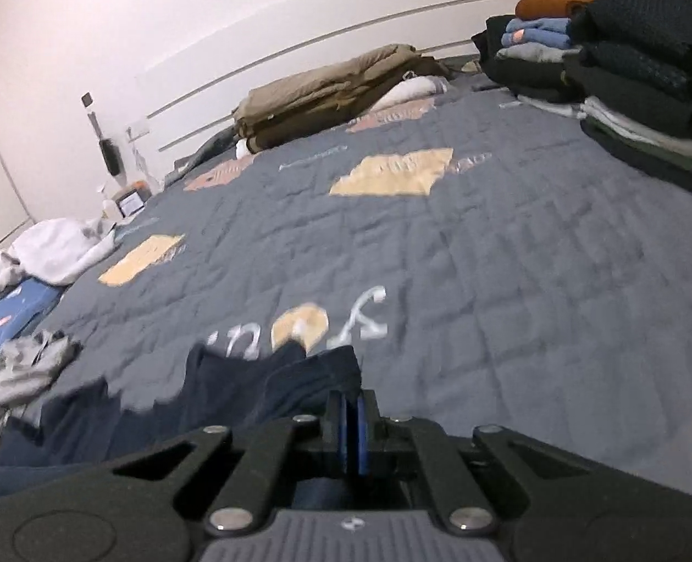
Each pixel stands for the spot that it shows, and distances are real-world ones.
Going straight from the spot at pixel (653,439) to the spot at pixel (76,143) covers 2360 millimetres.
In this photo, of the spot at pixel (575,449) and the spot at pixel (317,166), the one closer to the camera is the spot at pixel (575,449).
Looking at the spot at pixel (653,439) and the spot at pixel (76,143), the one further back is the spot at pixel (76,143).
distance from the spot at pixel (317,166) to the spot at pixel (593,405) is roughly 763 millimetres
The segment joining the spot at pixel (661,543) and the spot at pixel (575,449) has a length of 175 millimetres.
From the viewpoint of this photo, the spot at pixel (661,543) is 40 millimetres away.
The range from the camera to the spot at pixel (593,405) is 205 millimetres.
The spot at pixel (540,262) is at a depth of 334 millimetres.
